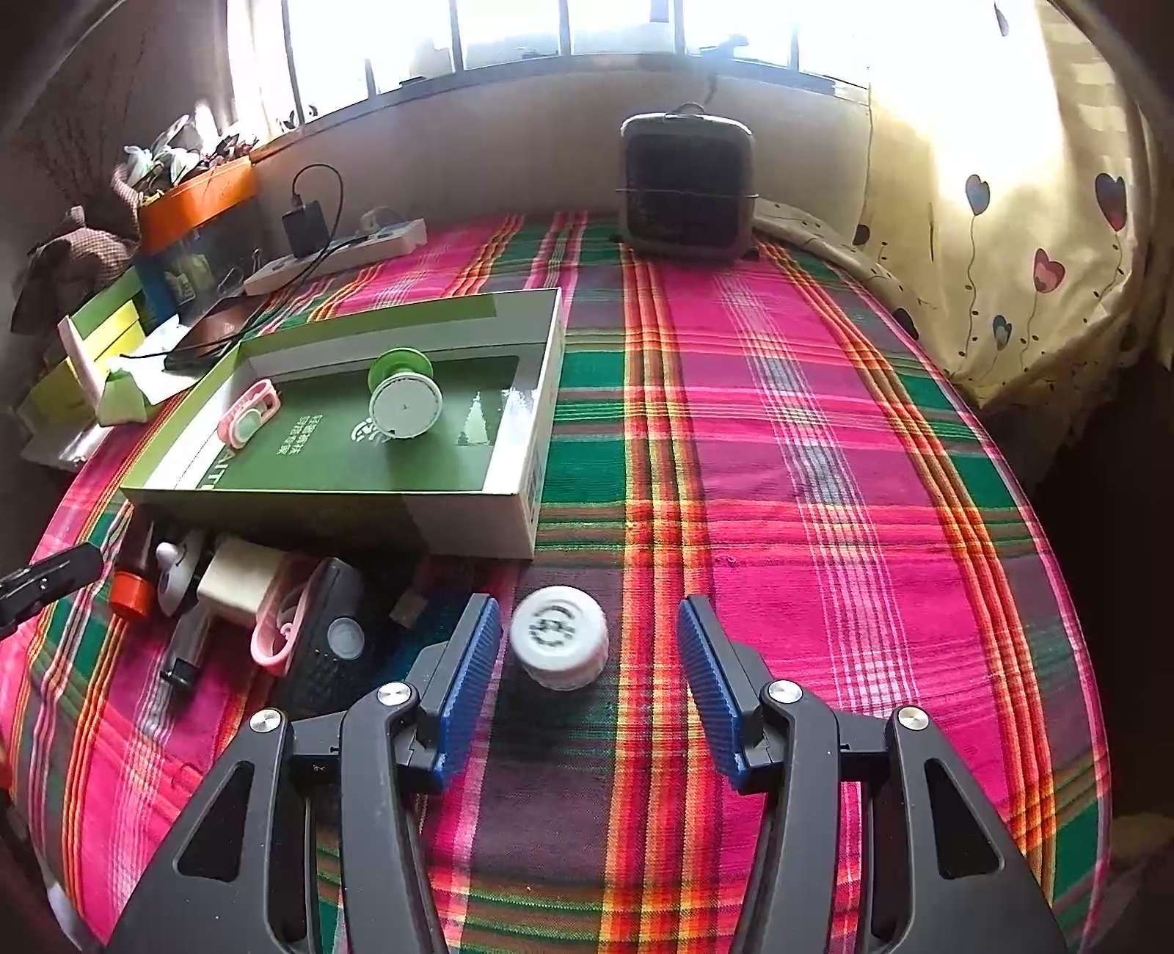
To drag a cursor across this photo from the grey heater to the green-and-white spool, which way would you move the mouse, left or right?
A: right B: left
=> B: left
If a tool sweeps the grey heater leftward in the camera image, does the grey heater get closer to the green-and-white spool?
A: yes B: no
=> A: yes
If the robot turned its wrist camera as little as possible so that the white charger plug ended up dead centre, would it turn left or right?
A: right B: left
=> B: left
If a scanner read the photo column by column starting from the left, which would it reach first: the white charger plug or the green box lid?
A: the green box lid B: the white charger plug
=> B: the white charger plug
Using a camera frame where z increases straight out from the lens, is the z value of the pink clip larger than that of the green box lid?
A: no B: yes
=> B: yes
Suppose the green box lid and the pink clip were aligned directly in front of the lens, one behind the other. Which would hide the other, the pink clip or the green box lid?
A: the green box lid B: the pink clip
=> A: the green box lid
